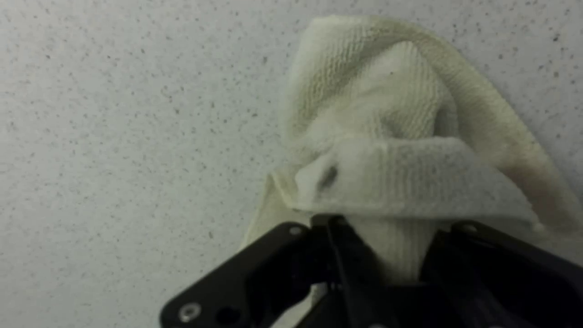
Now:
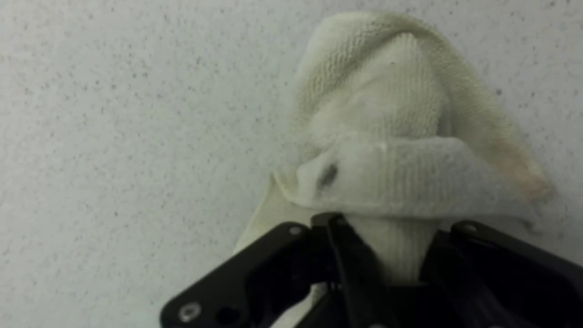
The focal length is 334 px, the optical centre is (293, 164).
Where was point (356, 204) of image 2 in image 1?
moved
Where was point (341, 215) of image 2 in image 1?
moved
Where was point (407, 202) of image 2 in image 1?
moved
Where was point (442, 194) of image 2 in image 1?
moved
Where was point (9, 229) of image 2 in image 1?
out of view
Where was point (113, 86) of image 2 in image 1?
out of view
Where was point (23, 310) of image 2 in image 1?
out of view
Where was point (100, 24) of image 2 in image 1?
out of view
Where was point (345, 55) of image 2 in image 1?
moved
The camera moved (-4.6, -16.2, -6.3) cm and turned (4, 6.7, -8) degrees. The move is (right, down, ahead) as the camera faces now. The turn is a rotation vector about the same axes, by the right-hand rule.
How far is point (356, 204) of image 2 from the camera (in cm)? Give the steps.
In image 1: it moved, so can't triangulate
Depth: about 12.7 cm
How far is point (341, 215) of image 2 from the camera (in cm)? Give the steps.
In image 1: it moved, so can't triangulate
Depth: about 13.4 cm
